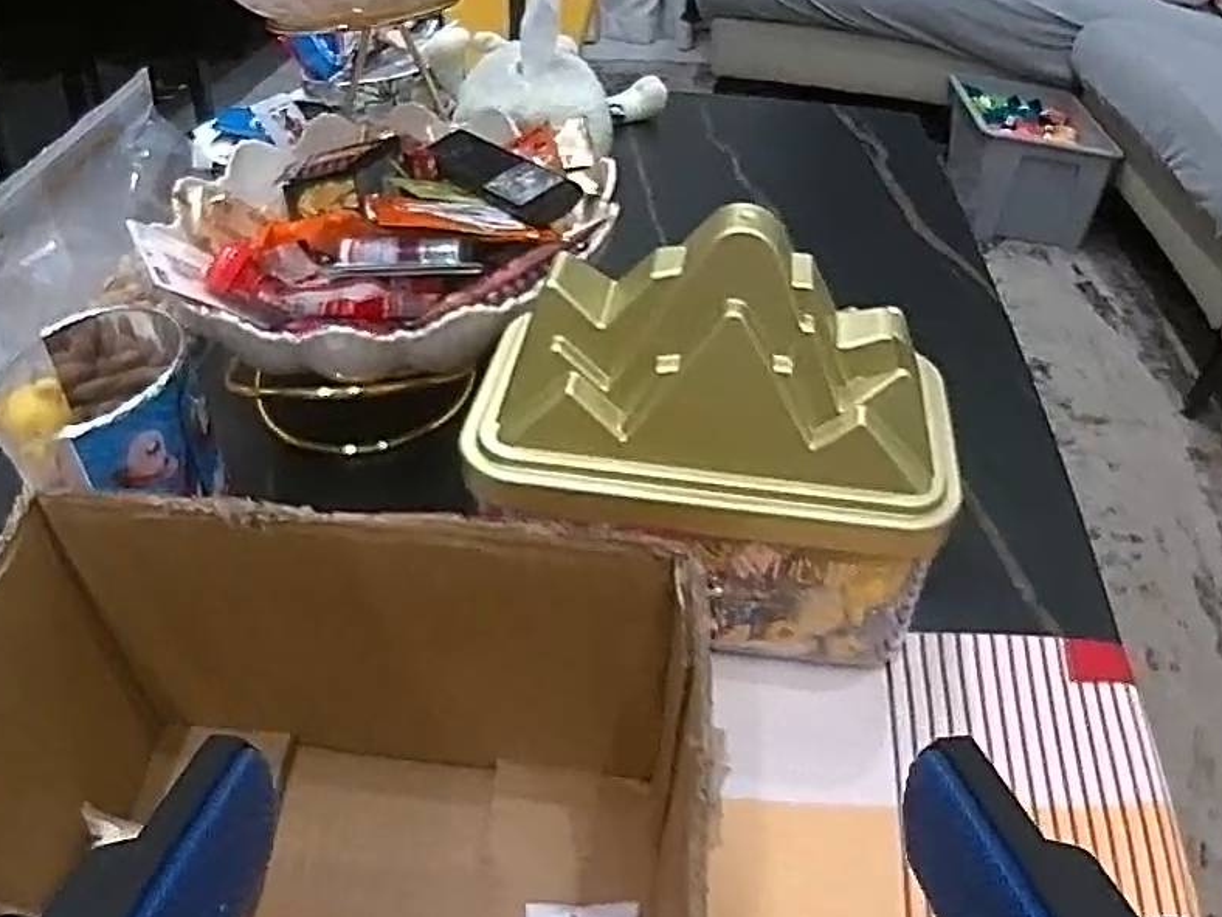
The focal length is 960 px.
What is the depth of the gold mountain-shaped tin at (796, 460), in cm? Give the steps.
Real size ≈ 19.1 cm
Edges: (535, 303), (939, 546)
Size in pixels = √((939 − 535)² + (546 − 303)²) = 471 px
Distance from the camera = focal length × real size ÷ size in pixels = 960 × 19.1 ÷ 471 = 38.9 cm
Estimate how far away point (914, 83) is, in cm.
166.9
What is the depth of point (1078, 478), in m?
1.114
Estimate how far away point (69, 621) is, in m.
0.319
